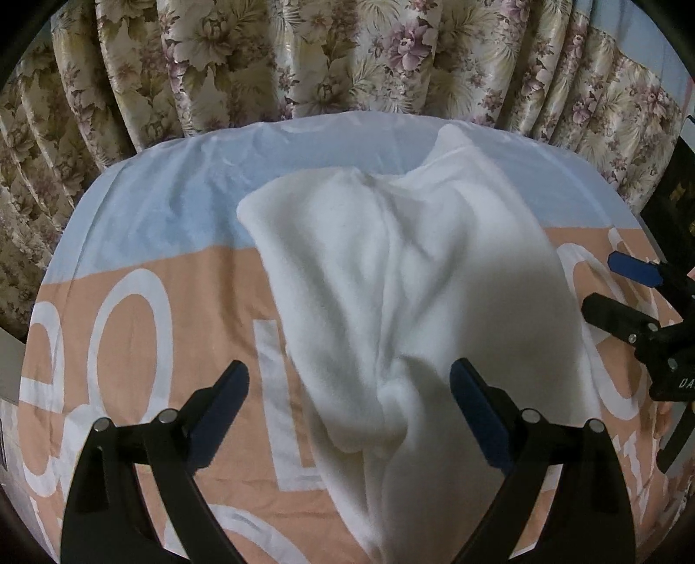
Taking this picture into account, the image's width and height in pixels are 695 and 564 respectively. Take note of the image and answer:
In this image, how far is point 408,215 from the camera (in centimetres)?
14.6

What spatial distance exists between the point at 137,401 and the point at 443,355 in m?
0.19

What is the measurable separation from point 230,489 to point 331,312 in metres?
0.12

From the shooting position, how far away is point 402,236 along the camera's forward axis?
13.2cm

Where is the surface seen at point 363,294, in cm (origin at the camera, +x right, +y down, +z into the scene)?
(0.7, 0.4, 12.1)

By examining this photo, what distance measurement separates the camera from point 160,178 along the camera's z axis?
9.38 inches

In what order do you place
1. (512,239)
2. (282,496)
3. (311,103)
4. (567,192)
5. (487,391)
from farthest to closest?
(311,103), (567,192), (512,239), (282,496), (487,391)

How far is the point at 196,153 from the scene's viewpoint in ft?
0.86

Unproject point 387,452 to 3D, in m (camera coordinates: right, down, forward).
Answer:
(0.019, 0.079, 0.107)

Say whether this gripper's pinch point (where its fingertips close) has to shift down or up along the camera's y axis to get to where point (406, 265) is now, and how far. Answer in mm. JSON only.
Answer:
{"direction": "up", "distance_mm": 44}

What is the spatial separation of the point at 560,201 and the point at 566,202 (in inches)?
0.64

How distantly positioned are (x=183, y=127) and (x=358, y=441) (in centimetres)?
57.9

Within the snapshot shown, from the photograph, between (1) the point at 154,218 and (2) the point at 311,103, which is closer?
(1) the point at 154,218

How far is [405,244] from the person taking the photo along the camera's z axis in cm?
13.0

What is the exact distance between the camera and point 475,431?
0.08 meters

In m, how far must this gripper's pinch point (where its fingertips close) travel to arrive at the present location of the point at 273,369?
0.05

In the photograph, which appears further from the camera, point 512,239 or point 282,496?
point 512,239

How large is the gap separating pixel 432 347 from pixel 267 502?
0.408ft

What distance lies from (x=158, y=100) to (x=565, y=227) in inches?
30.03

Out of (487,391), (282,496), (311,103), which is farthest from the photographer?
(311,103)

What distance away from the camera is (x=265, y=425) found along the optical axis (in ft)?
0.43

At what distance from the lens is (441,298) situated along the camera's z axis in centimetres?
13.0

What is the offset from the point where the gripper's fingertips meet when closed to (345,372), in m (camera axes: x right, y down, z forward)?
(-0.001, 0.002, -0.023)

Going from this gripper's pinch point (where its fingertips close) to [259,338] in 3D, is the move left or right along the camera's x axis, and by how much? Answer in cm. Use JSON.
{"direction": "left", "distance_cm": 5.5}

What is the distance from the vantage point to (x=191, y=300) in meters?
0.17

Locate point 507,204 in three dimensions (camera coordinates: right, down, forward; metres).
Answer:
(0.105, -0.053, 0.148)
